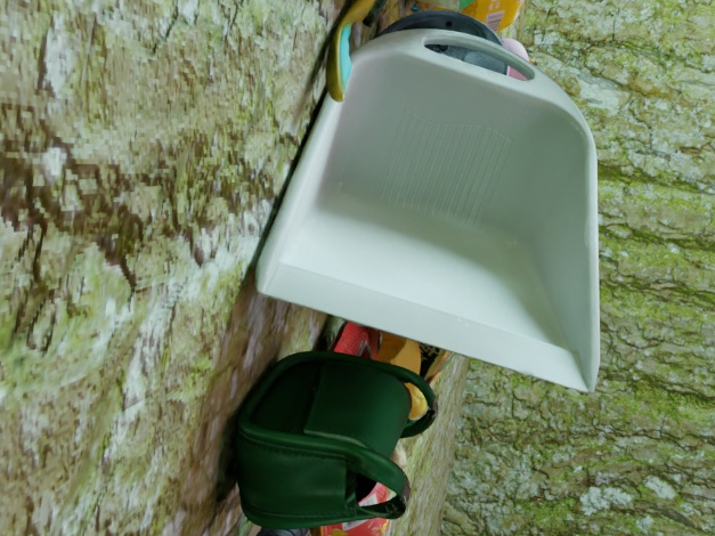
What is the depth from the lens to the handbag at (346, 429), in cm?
68.4
